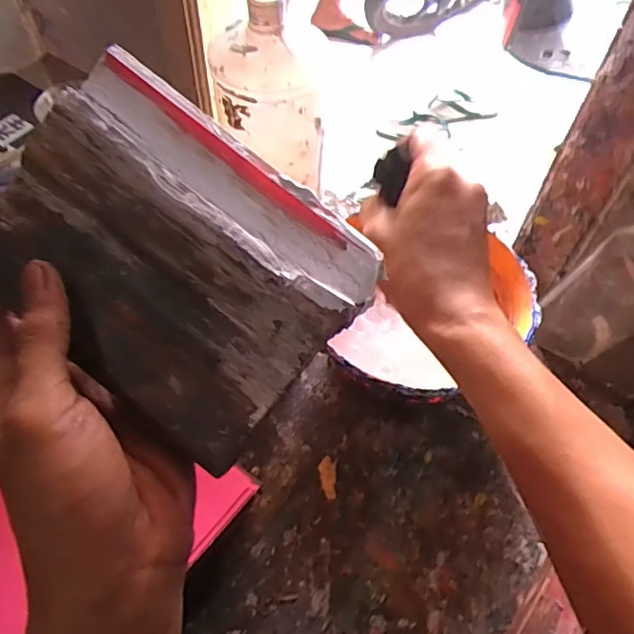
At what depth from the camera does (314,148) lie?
40.5cm

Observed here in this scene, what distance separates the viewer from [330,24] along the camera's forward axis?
5.631ft

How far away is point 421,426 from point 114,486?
288 millimetres

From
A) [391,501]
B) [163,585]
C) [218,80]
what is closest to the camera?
[163,585]

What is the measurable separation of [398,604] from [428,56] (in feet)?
5.44

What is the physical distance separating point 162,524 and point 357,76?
1655 mm

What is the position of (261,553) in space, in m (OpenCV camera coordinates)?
(-0.039, 0.165, 0.384)

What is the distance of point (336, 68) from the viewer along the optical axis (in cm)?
163.3

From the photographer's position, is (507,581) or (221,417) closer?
(221,417)

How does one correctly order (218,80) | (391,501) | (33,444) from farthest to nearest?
(391,501) > (218,80) > (33,444)

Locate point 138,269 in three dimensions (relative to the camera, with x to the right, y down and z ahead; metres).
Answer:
(-0.071, -0.019, 0.220)

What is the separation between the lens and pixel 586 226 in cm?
45.9

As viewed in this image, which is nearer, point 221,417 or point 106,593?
point 106,593

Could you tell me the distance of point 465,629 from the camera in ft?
1.20

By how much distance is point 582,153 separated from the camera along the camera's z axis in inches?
16.63

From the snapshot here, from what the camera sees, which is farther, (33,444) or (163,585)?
(163,585)

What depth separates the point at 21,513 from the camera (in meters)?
0.18

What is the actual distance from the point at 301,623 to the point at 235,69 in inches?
14.16

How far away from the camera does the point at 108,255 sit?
22.1cm

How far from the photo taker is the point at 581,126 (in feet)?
1.35

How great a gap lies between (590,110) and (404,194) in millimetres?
184

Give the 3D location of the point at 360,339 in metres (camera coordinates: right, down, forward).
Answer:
(0.034, 0.018, 0.432)

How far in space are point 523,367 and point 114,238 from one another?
18.9cm
